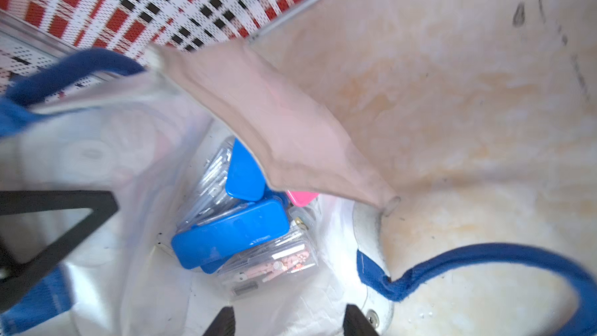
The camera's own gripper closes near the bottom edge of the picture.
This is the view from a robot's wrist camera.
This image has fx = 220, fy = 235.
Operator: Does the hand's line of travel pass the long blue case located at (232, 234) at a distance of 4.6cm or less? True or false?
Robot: False
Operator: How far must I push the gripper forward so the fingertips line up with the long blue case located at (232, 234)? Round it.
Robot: 0.18m
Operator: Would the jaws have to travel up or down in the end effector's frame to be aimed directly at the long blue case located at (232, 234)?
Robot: Down
